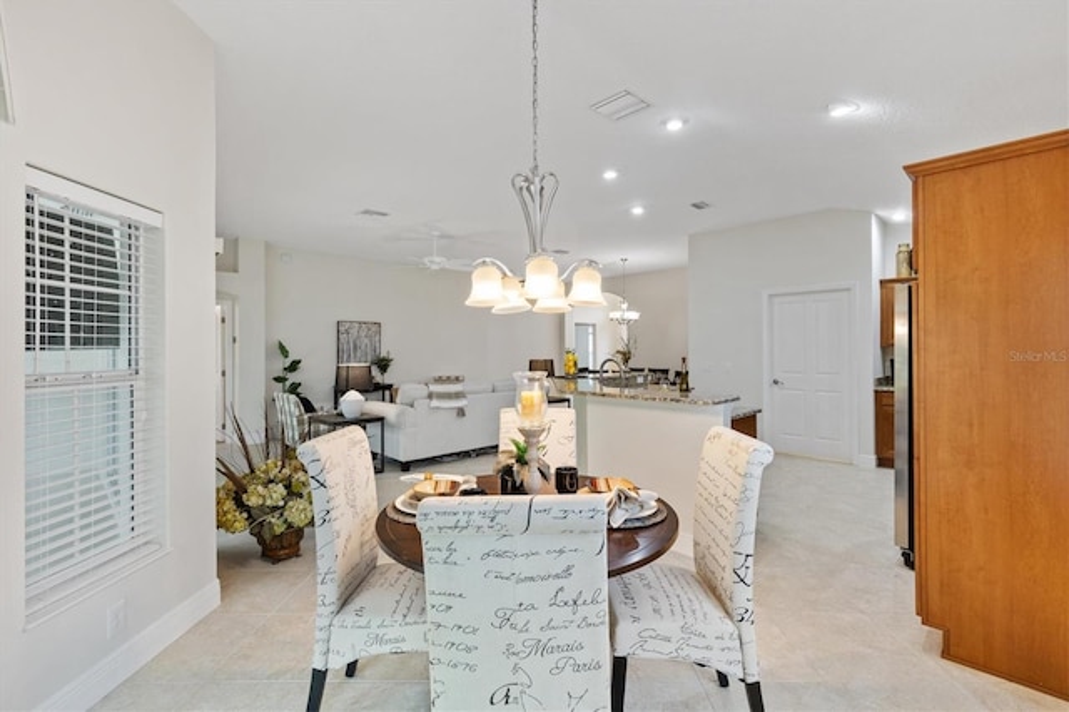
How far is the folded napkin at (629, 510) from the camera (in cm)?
173.8
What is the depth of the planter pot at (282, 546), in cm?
298.6
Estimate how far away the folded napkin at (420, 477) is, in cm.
211.5
